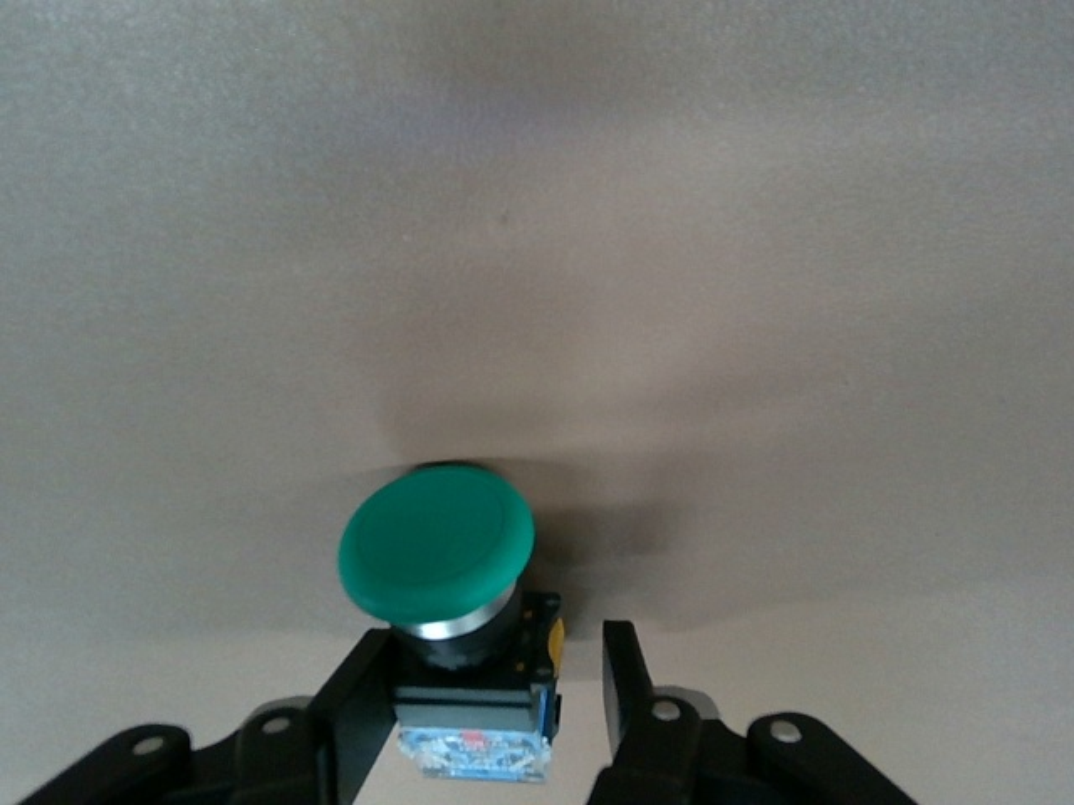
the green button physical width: 3.7 centimeters
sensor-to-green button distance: 12.2 centimeters
